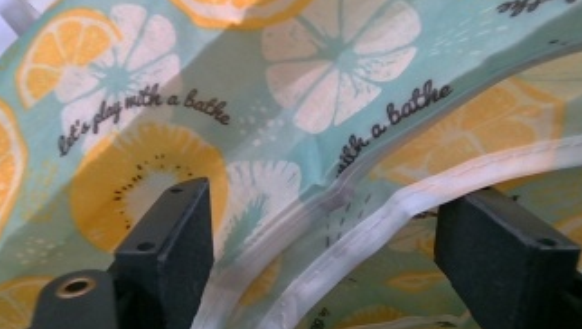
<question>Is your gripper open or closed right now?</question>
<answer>It's open.</answer>
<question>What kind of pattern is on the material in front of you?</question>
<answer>Fruit slices and cursive writing</answer>
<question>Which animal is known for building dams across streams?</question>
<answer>The beaver</answer>
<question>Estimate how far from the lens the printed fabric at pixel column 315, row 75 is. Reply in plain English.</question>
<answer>It's roughly 94 mm from the lens.</answer>
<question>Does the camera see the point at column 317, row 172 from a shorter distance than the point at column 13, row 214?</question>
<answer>yes</answer>
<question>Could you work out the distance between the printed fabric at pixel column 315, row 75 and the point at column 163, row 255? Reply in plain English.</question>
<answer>About 54 mm, straight-line.</answer>
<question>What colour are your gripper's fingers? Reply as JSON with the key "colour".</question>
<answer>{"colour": "black"}</answer>
